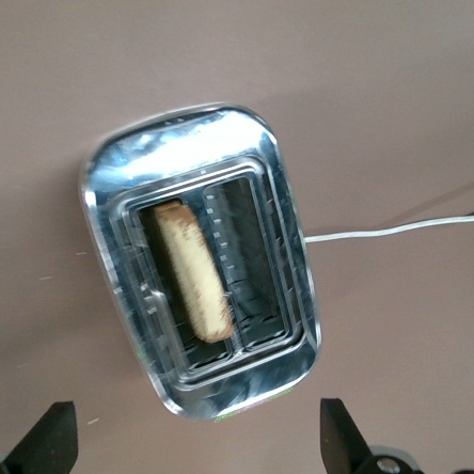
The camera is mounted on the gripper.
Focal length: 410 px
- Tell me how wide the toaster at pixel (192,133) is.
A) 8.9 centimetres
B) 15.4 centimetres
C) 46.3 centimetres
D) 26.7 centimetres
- B
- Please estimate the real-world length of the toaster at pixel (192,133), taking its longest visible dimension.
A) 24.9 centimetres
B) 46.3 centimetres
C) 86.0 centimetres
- A
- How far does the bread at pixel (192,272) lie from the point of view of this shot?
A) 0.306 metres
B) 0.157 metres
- A
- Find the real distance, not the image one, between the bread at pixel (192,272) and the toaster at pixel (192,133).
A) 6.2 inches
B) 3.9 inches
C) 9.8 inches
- B
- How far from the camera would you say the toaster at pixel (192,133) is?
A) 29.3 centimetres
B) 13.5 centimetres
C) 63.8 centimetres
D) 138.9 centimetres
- A
